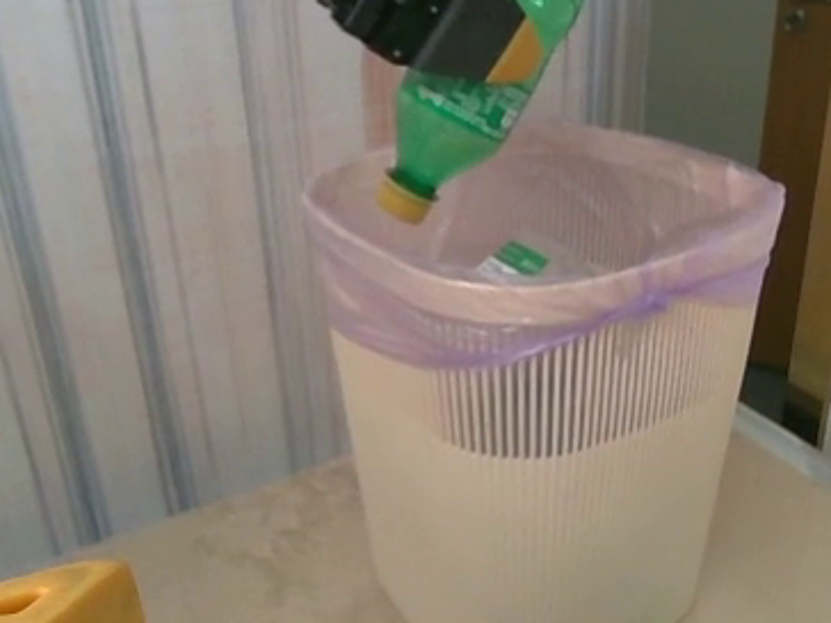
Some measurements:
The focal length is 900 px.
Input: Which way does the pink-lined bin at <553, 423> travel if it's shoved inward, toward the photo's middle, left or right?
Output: left
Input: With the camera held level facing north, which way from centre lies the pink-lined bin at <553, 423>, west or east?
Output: east
